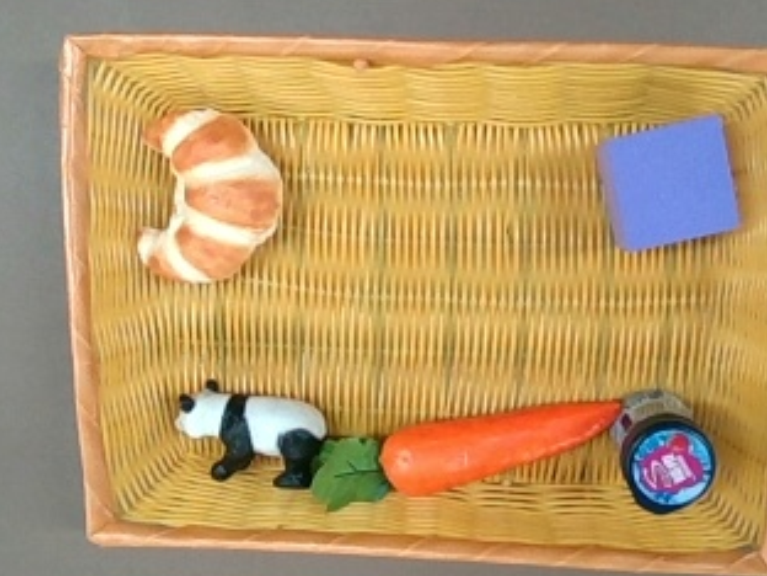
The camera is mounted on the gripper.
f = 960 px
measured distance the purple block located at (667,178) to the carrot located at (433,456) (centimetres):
20
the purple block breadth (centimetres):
7
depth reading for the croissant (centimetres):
52
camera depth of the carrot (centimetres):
55
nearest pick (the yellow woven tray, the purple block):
purple block
